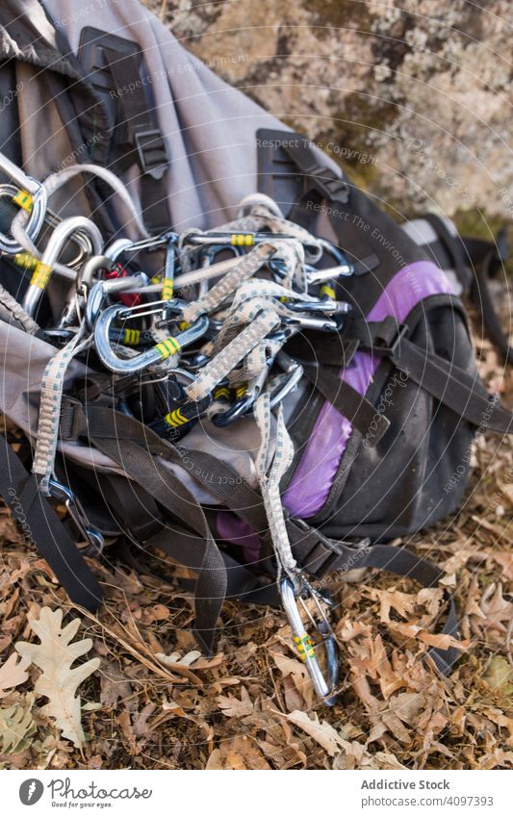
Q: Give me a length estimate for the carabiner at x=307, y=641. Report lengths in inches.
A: roughly 3.8 in
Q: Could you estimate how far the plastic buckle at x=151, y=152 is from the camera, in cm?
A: roughly 68.4 cm
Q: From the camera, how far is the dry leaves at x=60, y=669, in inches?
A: roughly 23.6 in
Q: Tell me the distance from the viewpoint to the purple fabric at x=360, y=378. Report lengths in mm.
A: roughly 683 mm
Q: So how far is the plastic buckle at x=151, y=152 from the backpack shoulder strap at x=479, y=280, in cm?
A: roughly 36.0 cm
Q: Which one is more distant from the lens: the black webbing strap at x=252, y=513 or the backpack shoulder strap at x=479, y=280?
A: the backpack shoulder strap
